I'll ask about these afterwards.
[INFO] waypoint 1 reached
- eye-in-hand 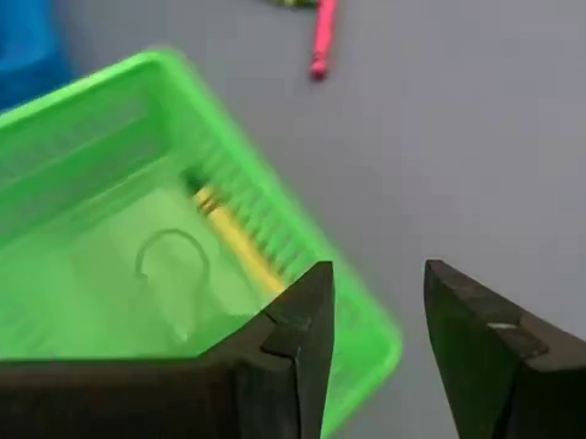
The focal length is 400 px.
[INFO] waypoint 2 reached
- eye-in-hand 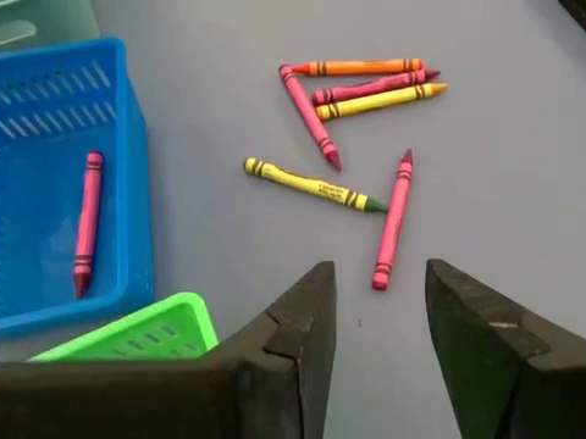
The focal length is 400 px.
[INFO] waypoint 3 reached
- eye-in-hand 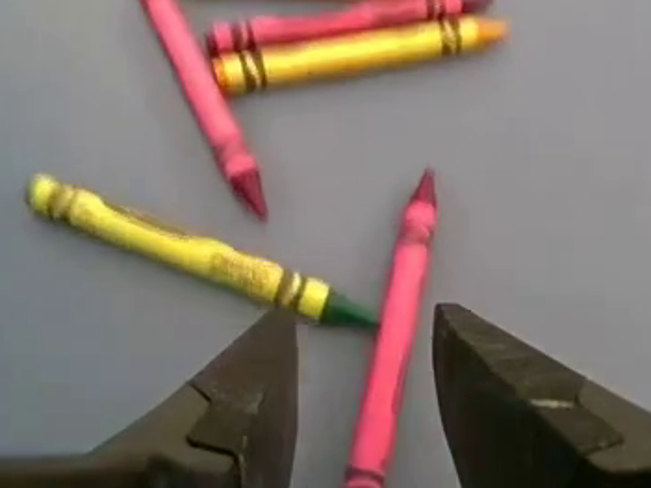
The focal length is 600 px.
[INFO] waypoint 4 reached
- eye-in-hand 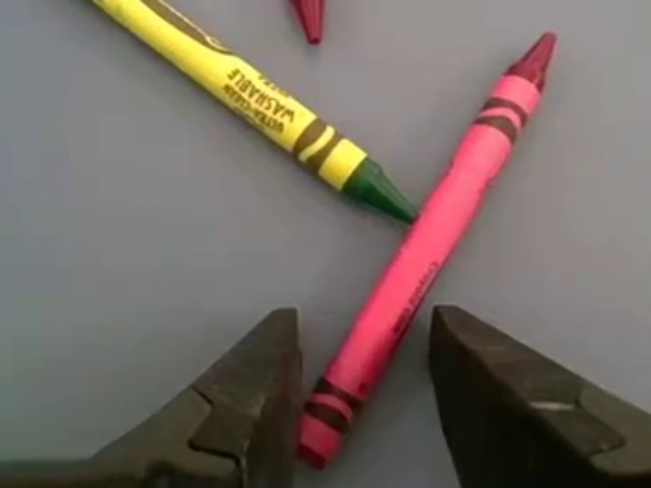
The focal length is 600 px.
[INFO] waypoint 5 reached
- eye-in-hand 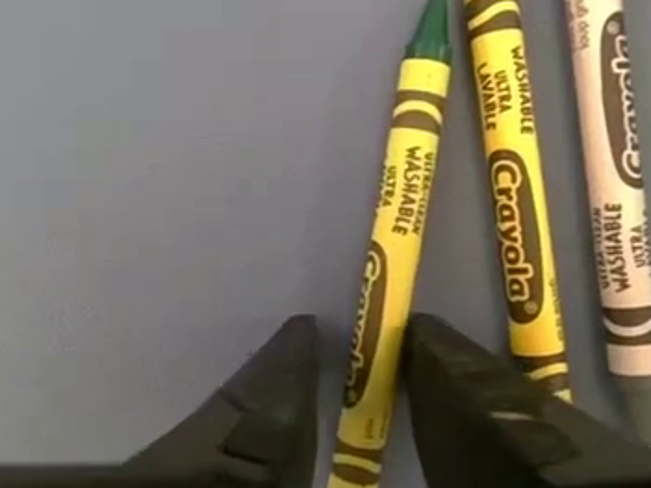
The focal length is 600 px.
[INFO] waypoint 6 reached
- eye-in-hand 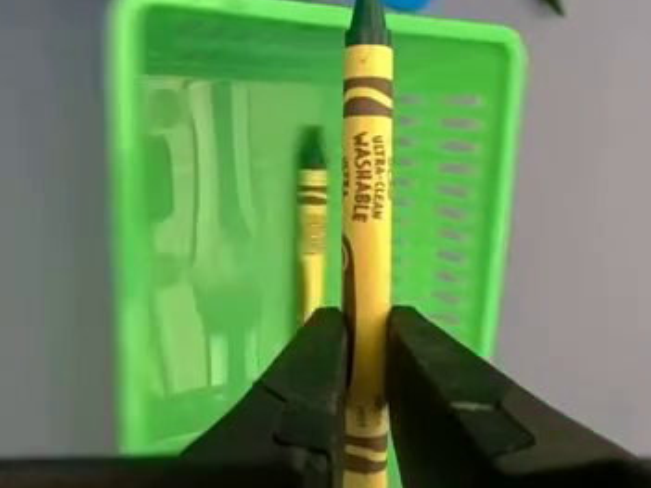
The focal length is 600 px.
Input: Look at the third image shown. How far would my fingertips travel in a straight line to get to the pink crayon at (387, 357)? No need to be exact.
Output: around 0.03 m
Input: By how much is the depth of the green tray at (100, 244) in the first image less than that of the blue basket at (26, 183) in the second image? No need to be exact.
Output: 0.06 m
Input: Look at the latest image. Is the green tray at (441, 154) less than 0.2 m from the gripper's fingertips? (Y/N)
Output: Y
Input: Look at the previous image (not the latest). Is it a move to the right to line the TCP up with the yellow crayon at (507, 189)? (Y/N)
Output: Y
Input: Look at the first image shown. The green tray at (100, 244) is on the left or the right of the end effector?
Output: left
